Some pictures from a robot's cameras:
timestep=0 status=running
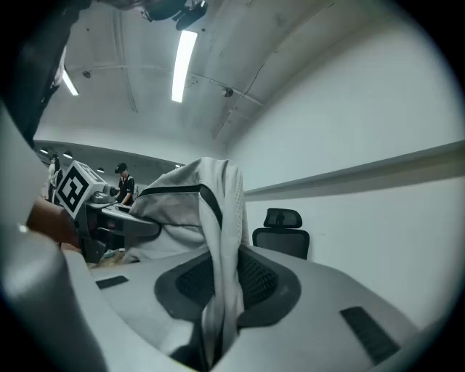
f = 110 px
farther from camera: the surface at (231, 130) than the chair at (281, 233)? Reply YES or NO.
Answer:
YES
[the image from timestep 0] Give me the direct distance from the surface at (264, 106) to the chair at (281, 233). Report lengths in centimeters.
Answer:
approximately 186 centimetres
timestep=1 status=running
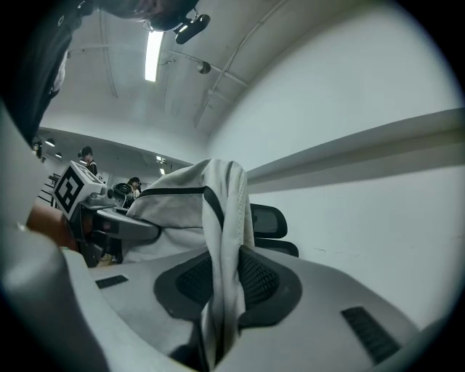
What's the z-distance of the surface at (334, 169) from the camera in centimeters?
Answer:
approximately 44 centimetres
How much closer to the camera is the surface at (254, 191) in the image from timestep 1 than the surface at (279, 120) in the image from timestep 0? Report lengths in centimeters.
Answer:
21 centimetres
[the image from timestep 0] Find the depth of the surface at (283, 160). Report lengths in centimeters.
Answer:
approximately 110 centimetres
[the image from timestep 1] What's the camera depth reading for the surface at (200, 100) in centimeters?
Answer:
approximately 168 centimetres
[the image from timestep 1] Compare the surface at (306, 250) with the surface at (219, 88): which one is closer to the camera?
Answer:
the surface at (306, 250)
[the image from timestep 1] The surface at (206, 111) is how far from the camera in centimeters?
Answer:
approximately 188 centimetres
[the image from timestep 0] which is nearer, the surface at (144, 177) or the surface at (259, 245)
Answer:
the surface at (259, 245)
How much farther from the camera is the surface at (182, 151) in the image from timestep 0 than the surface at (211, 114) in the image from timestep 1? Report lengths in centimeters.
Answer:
33 centimetres
